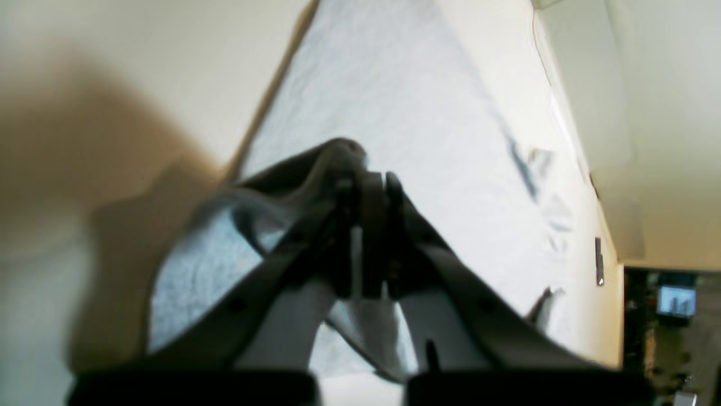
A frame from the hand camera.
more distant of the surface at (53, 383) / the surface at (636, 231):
surface at (636, 231)
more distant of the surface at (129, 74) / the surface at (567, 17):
surface at (567, 17)
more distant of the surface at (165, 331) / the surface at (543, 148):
surface at (543, 148)
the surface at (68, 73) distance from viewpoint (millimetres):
108
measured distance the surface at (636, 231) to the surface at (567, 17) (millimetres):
809
